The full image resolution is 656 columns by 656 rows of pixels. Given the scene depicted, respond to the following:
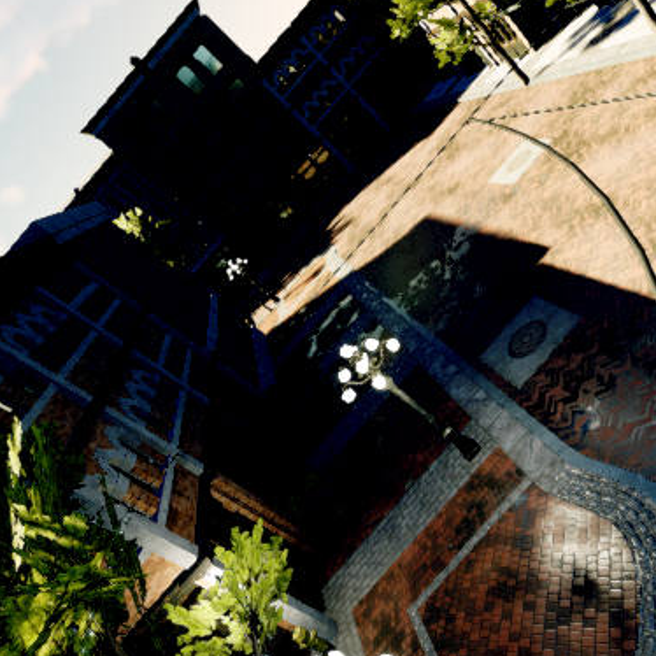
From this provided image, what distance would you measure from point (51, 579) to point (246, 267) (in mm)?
42401

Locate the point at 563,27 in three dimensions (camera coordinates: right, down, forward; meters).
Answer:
(10.89, -13.81, 24.68)

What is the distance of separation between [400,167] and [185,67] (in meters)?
17.8

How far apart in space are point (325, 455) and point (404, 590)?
633cm

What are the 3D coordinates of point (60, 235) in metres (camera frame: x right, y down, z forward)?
(-9.11, -3.20, 20.62)

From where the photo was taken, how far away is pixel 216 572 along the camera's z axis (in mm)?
10407

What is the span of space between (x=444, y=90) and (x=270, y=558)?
111 feet

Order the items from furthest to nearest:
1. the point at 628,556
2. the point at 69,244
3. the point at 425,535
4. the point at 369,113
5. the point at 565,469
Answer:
the point at 369,113, the point at 69,244, the point at 425,535, the point at 565,469, the point at 628,556

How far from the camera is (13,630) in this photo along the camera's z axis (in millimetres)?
4928

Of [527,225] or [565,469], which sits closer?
[565,469]

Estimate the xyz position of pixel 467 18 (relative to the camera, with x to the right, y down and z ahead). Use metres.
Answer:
(7.14, -15.64, 27.71)

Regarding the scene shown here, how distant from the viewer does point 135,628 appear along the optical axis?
10.4 metres

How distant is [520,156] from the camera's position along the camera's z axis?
1958 cm

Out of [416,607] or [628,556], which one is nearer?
[628,556]

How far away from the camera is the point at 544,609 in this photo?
800 cm

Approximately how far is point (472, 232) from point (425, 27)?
62.4 feet

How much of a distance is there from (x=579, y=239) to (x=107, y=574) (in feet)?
40.7

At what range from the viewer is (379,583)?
1127 cm

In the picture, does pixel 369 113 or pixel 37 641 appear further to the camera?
pixel 369 113

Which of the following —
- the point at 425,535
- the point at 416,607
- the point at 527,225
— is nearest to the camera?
the point at 416,607

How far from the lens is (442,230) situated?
68.7ft

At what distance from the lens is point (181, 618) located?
8.93 metres

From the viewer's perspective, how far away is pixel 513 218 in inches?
670
